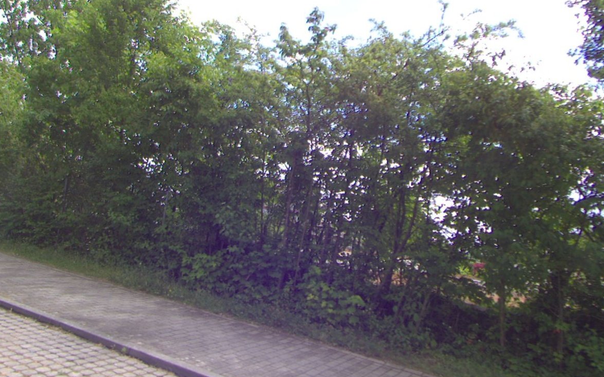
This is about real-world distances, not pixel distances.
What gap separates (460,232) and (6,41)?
34.9m

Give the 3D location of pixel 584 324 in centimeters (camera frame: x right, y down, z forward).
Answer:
(343, 160, 624)

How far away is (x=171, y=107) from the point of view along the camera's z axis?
7.91 metres

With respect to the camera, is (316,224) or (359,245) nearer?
(359,245)

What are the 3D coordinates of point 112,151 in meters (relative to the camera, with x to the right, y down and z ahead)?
(-3.58, -0.67, 9.53)

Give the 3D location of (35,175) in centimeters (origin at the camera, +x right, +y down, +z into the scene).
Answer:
(-587, -28, 1108)

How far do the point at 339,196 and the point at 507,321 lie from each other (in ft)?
8.69

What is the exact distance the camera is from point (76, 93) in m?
10.9

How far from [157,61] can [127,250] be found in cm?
327

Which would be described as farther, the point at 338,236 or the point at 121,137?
the point at 121,137

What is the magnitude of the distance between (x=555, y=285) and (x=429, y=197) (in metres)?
1.81

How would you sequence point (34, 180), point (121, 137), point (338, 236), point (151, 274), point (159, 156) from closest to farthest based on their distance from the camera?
point (151, 274)
point (338, 236)
point (159, 156)
point (121, 137)
point (34, 180)

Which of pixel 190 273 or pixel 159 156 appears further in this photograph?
pixel 159 156

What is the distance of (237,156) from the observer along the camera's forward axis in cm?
806

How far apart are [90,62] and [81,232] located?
3294 mm

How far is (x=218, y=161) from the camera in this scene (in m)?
9.53

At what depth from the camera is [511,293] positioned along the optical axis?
6.48m

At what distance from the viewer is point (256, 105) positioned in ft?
28.8

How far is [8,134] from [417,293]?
1010 cm

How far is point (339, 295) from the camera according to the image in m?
6.78

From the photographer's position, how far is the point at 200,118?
26.4 feet

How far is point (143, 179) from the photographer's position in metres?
9.37

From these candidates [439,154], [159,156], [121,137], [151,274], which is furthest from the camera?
[121,137]
